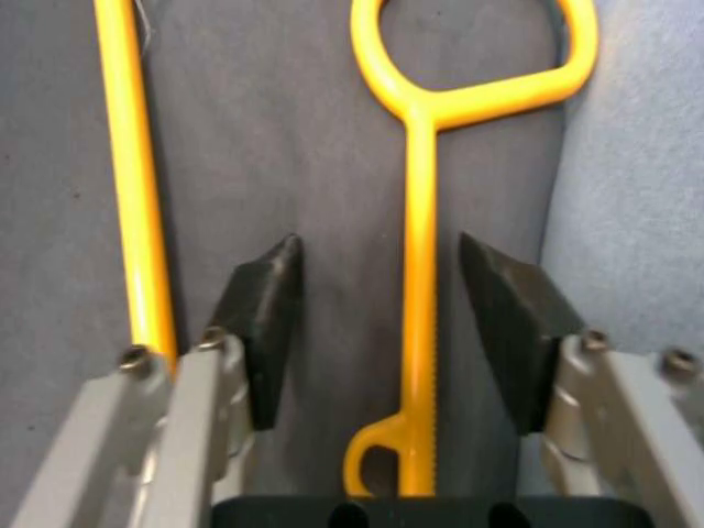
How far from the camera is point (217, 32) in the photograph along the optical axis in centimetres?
14.7

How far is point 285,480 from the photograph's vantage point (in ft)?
0.474

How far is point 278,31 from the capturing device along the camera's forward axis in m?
0.150

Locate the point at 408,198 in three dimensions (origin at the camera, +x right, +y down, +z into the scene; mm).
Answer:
(25, -21, 148)

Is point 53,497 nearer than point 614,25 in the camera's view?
Yes

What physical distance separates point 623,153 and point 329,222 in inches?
4.85

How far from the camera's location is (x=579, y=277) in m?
0.151

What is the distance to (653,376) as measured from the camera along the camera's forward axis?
72 mm

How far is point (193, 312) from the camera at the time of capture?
14.1cm

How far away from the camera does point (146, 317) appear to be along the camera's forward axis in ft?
0.422

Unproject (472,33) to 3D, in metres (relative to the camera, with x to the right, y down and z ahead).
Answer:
(0.057, -0.081, 0.165)

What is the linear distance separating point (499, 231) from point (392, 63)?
0.244 feet

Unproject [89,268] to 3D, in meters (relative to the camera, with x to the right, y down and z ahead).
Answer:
(-0.101, 0.001, 0.138)

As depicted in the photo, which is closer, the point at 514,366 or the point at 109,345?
the point at 514,366

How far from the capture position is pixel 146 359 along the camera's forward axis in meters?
0.081

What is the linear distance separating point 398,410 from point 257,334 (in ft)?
0.274

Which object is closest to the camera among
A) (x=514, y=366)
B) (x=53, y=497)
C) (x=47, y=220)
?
(x=53, y=497)

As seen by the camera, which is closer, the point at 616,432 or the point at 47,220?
the point at 616,432

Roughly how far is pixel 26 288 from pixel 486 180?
0.190 m

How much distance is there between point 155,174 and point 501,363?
0.137 metres

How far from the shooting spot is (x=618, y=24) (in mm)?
158

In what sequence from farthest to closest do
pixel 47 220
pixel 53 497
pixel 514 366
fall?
1. pixel 47 220
2. pixel 514 366
3. pixel 53 497

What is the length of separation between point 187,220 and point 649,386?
0.147 meters
